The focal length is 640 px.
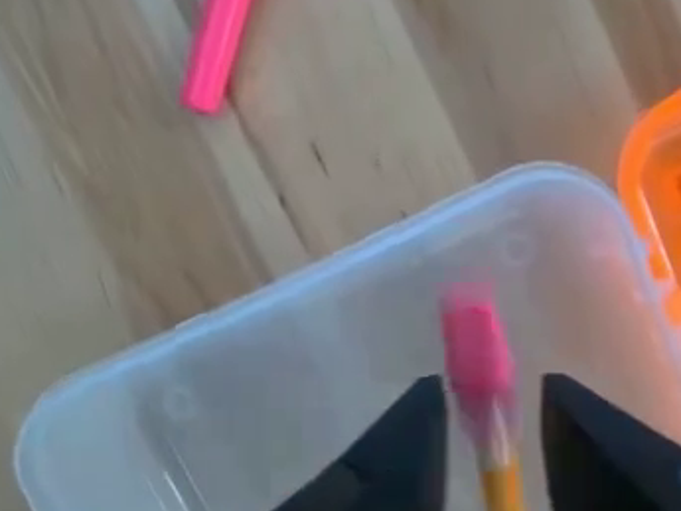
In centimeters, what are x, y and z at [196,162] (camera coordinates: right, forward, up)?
(-3.5, 16.7, 2.3)

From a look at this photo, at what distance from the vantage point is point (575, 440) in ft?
0.262

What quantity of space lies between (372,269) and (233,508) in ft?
0.246

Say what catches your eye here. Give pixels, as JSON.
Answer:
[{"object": "yellow pencil", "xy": [496, 468]}]

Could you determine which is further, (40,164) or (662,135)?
(40,164)

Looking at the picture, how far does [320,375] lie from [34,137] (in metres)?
0.091

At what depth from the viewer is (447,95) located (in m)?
0.159

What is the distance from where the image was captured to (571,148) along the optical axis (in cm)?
15.7

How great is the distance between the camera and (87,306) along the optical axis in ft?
0.568

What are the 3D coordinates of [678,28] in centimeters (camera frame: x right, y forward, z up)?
(8.4, 15.1, 5.7)

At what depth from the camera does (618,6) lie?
153 mm

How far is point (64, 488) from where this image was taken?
178 mm

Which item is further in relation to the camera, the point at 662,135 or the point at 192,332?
the point at 192,332

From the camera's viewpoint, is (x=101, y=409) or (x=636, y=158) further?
(x=101, y=409)

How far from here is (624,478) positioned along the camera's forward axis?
0.064 meters

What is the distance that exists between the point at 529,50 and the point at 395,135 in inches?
1.54

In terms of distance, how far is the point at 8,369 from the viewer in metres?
0.176

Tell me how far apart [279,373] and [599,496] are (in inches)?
4.27
